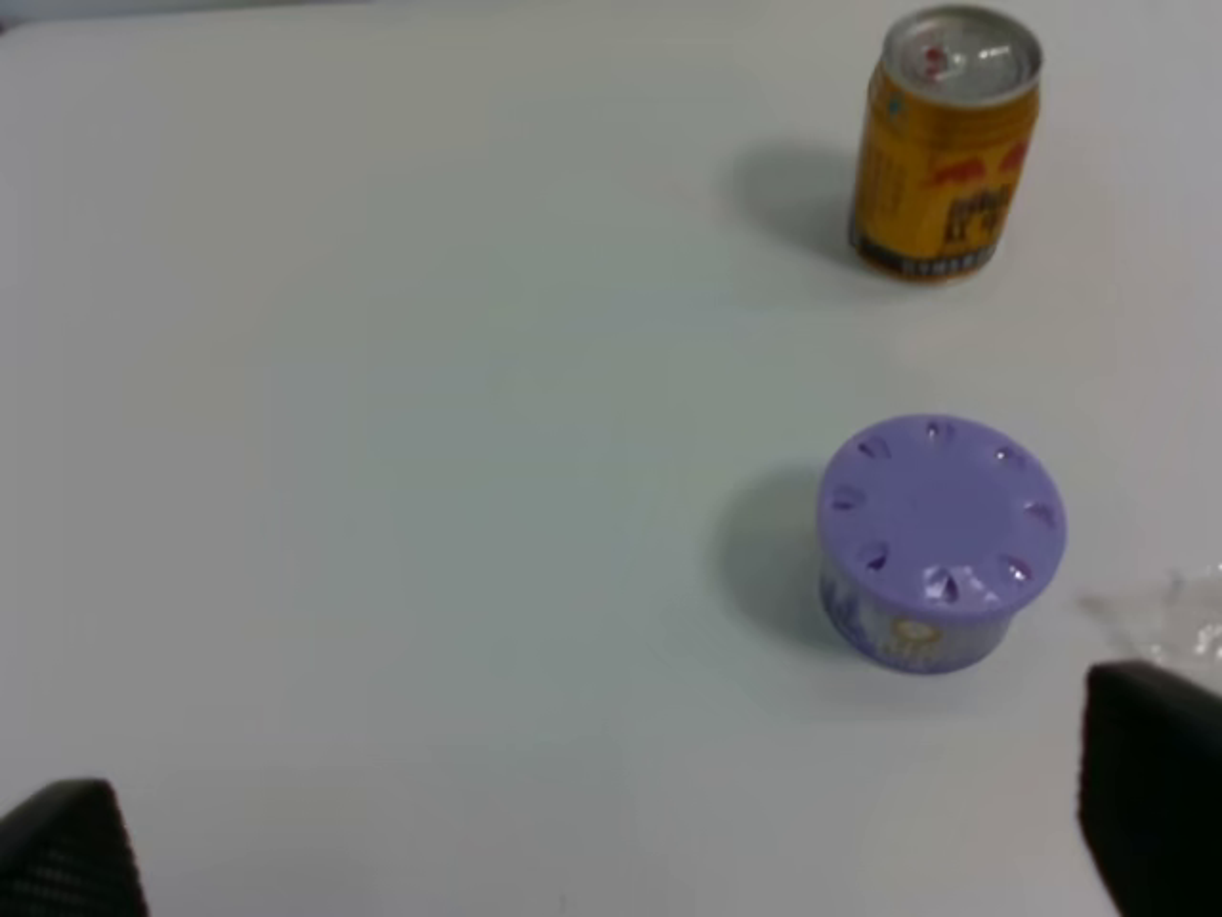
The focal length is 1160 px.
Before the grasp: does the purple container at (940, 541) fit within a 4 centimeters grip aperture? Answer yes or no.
No.
